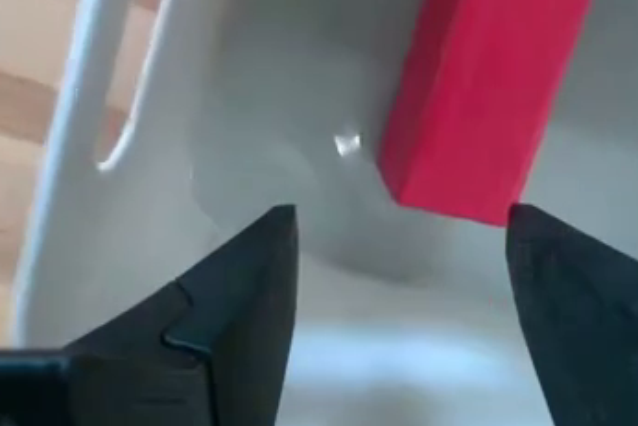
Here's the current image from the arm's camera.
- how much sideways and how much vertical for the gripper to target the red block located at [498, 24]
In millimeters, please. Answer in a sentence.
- You'd go 23 mm to the right and 30 mm up.
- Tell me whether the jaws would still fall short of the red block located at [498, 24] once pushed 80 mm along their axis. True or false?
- false
